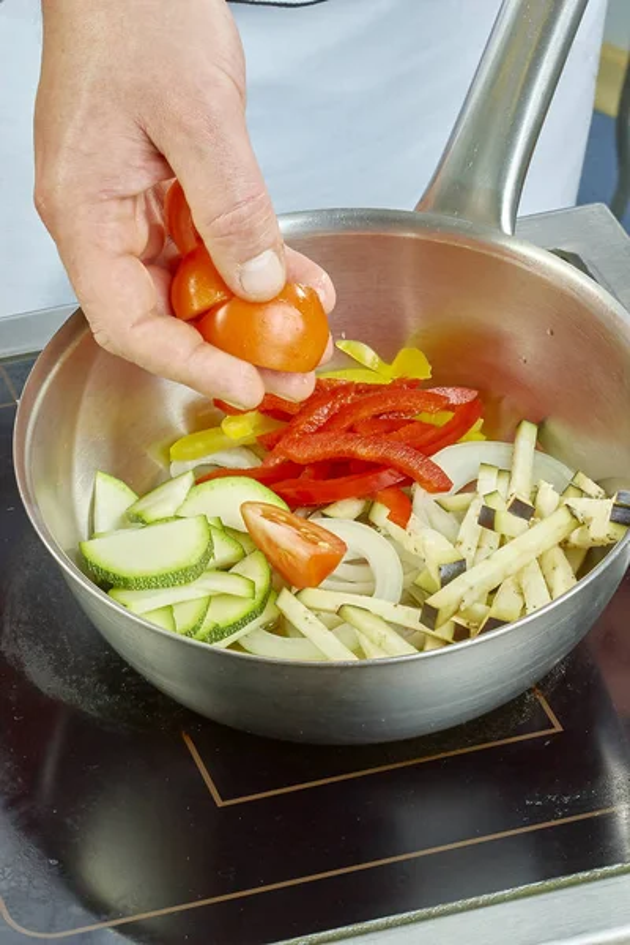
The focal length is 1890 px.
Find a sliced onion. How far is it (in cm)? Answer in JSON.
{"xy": [498, 457], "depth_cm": 72.0}
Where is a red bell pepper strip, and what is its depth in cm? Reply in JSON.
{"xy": [367, 454], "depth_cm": 69.7}
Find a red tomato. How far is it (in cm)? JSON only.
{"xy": [271, 329], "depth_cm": 64.7}
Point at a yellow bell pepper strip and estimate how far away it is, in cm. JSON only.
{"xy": [389, 370], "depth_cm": 75.9}
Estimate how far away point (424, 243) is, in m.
0.717
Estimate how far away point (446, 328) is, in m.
0.748
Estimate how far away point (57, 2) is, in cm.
62.9
